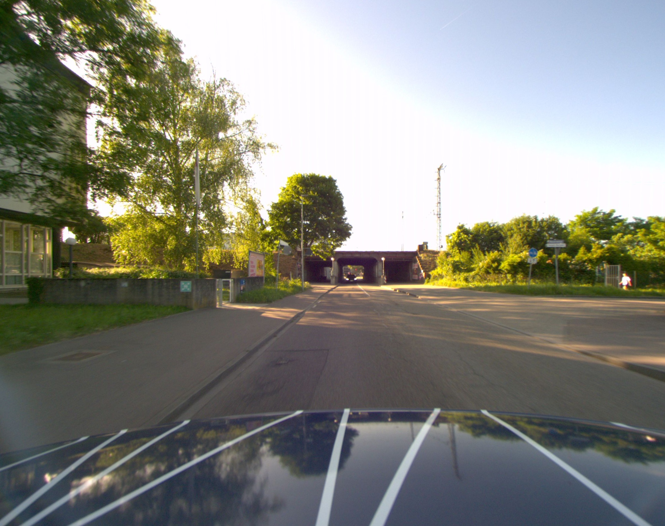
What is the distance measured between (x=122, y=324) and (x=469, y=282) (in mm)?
30175

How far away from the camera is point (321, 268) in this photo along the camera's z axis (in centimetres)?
7821

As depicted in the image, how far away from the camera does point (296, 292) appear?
67.2 ft

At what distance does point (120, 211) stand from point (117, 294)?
1388cm

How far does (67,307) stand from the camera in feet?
35.1

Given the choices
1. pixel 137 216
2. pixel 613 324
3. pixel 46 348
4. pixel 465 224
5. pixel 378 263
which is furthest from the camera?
pixel 378 263

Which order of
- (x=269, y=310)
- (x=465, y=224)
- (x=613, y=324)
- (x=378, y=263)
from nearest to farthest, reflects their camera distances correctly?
(x=613, y=324) → (x=269, y=310) → (x=465, y=224) → (x=378, y=263)

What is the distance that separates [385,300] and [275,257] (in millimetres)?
30915

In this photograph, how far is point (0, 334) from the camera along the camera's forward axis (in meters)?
5.62

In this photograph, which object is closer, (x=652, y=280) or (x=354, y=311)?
(x=354, y=311)

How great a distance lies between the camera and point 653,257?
21082mm

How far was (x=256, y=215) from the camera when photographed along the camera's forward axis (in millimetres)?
27290

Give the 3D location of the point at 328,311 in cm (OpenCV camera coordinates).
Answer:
(-16, 217, 1176)

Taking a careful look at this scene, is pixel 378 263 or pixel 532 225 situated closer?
pixel 532 225

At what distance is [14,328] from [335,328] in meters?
7.39

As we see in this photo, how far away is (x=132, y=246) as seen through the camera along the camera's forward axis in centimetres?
1896

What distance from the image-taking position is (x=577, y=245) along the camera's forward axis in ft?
125

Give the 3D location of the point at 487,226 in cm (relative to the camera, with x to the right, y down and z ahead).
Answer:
(2482, -574, 4152)

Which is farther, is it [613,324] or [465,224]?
[465,224]

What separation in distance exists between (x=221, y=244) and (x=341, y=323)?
56.0ft

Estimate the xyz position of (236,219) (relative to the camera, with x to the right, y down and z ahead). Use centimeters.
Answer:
(-882, -397, 2543)

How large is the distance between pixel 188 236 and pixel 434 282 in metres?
29.4

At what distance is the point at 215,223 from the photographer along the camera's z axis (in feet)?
66.4
